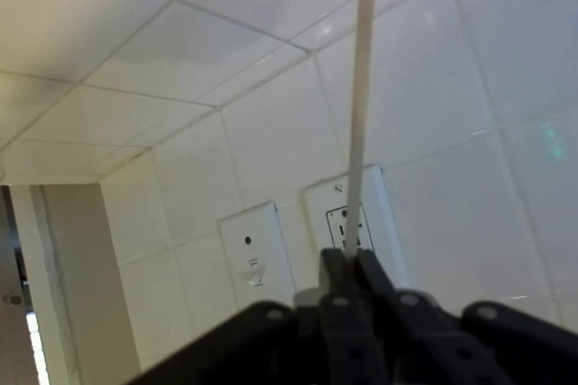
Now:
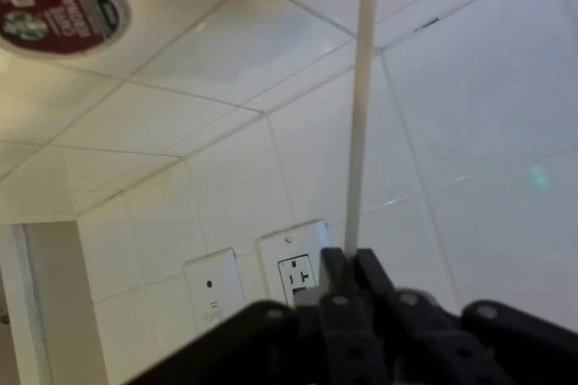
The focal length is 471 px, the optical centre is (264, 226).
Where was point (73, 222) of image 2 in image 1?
[96, 185]
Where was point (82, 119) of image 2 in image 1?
[119, 51]
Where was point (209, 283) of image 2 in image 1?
[248, 239]
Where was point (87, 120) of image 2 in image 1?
[124, 53]
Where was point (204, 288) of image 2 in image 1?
[242, 245]
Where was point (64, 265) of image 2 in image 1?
[86, 230]
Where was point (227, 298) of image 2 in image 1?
[268, 254]
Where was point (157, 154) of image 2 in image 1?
[190, 103]
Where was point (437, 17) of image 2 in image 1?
out of view
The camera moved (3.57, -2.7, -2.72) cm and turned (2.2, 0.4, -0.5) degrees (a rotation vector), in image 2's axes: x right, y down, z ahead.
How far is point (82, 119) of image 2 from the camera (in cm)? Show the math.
Same point in image 1: (119, 51)
Lens distortion: small
Without the rotation = (119, 51) rotated by (-2.2, -0.4, 0.5) degrees = (119, 70)
Disparity in y = 70 - 119 = -49 px
Pixels from centre = 70 - 226 = -156 px
Depth = (focal length * move down - pixels from centre * move ahead) / disparity = (471 * (-2.7) - (-156) * (-2.72)) / (-49) = (-1271.7 - 424.32) / (-49) = -1696.02 / (-49) = 34.6 cm
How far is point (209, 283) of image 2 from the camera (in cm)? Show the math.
Same point in image 1: (248, 239)
Lens distortion: small
Without the rotation = (248, 239) rotated by (-2.2, -0.4, 0.5) degrees = (244, 257)
Disparity in x = 244 - 209 = 35 px
Pixels from centre = 244 - 264 = -20 px
Depth = (focal length * move right - pixels from centre * move ahead) / disparity = (471 * 3.57 - (-20) * (-2.72)) / 35 = (1681.47 - 54.4) / 35 = 1627.07 / 35 = 46.5 cm
